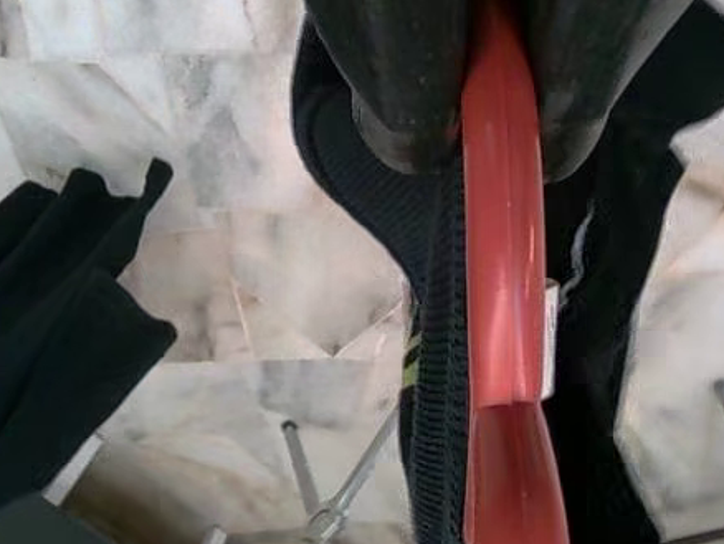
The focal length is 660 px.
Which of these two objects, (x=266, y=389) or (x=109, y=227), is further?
(x=266, y=389)

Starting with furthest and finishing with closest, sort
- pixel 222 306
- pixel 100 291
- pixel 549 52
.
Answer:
pixel 222 306 > pixel 100 291 > pixel 549 52

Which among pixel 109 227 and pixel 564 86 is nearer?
pixel 564 86

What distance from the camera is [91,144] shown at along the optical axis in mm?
1076

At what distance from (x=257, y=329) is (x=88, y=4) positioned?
60.4 centimetres

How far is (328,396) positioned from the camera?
51.69 inches

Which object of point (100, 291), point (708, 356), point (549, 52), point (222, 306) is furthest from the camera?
point (222, 306)

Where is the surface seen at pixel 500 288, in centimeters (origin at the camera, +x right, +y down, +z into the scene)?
(1.4, 0.2, 6.8)

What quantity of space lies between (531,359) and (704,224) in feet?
3.140

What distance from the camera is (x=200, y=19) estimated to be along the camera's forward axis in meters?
0.898

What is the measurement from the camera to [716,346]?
3.350 feet

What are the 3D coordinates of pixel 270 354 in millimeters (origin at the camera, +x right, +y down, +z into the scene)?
(-172, 154, 1281)

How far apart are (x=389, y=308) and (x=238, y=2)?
0.538 metres

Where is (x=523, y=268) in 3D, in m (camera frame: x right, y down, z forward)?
(0.017, 0.000, 0.067)

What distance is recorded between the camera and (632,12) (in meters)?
0.059

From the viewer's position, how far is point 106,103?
1019mm

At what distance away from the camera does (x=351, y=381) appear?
1.271 metres

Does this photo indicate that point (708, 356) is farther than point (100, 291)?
Yes

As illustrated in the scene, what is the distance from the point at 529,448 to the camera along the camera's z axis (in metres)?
0.067

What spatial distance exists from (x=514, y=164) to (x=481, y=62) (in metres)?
0.011

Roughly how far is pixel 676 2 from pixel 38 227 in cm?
95.6

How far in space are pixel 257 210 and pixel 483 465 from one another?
1.033 metres

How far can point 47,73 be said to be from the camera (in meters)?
1.013
